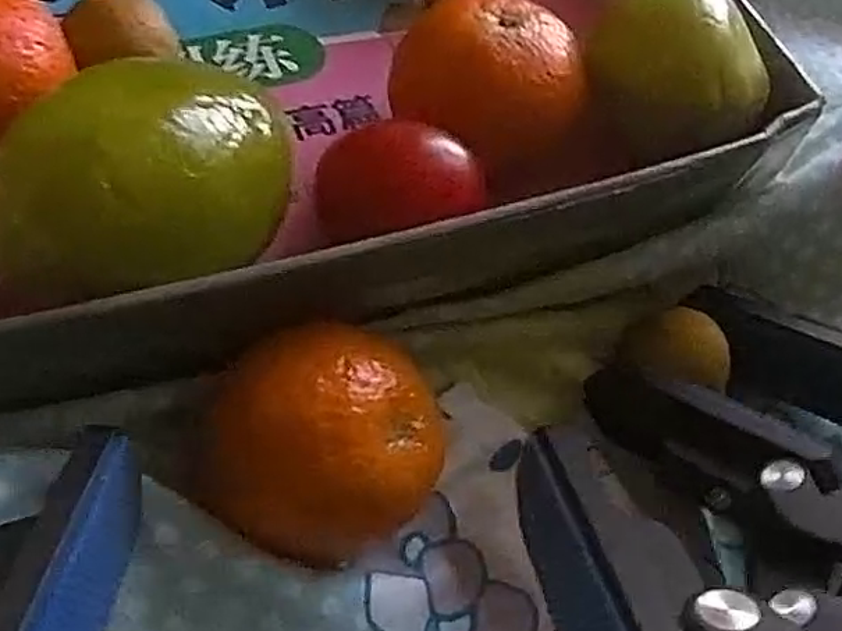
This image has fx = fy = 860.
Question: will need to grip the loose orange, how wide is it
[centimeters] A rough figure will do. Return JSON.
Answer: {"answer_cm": 4}

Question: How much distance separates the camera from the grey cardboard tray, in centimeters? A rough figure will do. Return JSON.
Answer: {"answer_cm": 13}

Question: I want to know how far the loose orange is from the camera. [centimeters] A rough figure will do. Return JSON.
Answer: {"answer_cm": 12}

